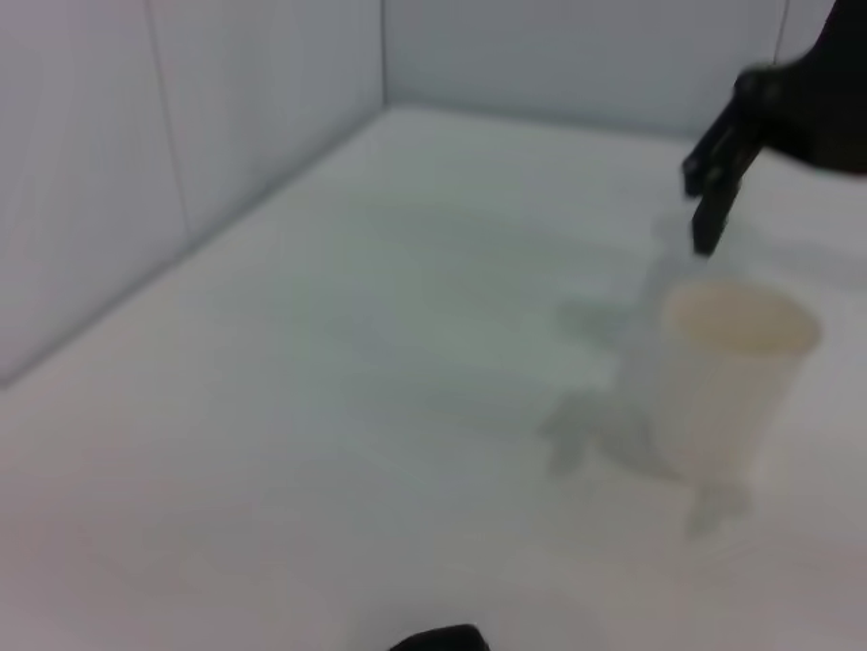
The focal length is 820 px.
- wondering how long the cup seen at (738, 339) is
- approx. 9.6 cm
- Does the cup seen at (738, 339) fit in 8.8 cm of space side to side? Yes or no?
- yes
